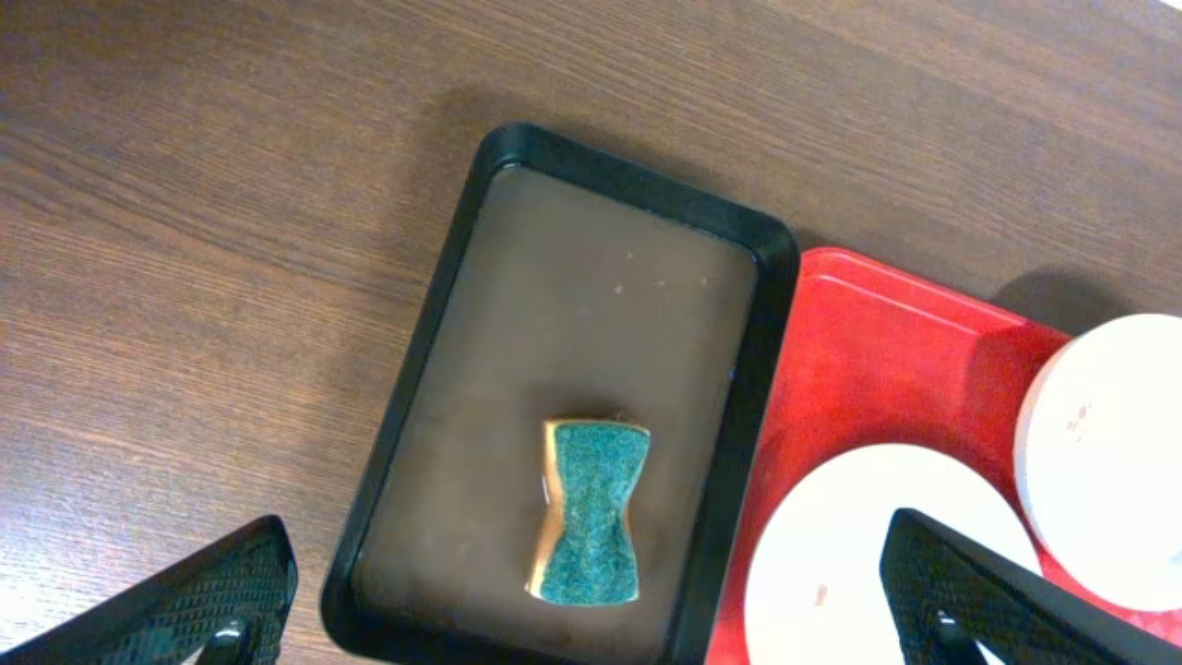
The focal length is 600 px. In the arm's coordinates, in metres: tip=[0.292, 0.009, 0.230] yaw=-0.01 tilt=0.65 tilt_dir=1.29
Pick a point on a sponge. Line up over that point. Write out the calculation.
Sponge: at (597, 449)
Where the gripper would land: (503, 465)
Offset right in the picture ≈ 0.046 m
Offset up in the picture ≈ 0.009 m
Picture right, in the arm's axes = (cos(yaw), sin(yaw)) = (cos(-0.01), sin(-0.01)) = (1.000, -0.010)
Picture up, in the arm's axes = (-sin(yaw), cos(yaw)) = (0.010, 1.000)
Move = offset right × picture right + offset up × picture up = 0.046 × (1.000, -0.010) + 0.009 × (0.010, 1.000) = (0.046, 0.009) m
Target = tip + move = (0.292, 0.009) + (0.046, 0.009) = (0.338, 0.018) m
Length of the move = √(0.046² + 0.009²) = 0.047 m
Lined up before the move (within 0.02 m)? 0.047 ≥ 0.02, so no
